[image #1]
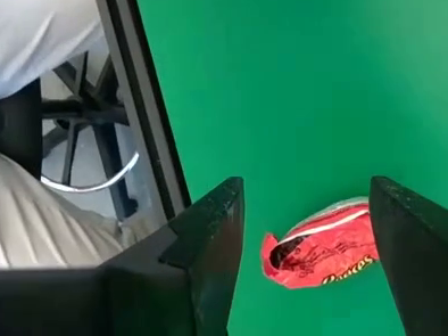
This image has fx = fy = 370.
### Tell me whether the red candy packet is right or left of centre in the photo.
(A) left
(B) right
B

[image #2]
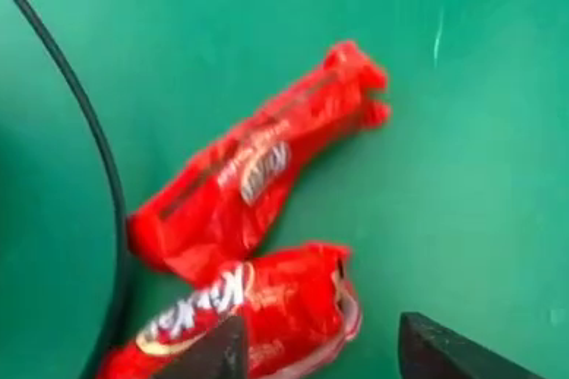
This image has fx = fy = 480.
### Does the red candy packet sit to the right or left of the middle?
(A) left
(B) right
A

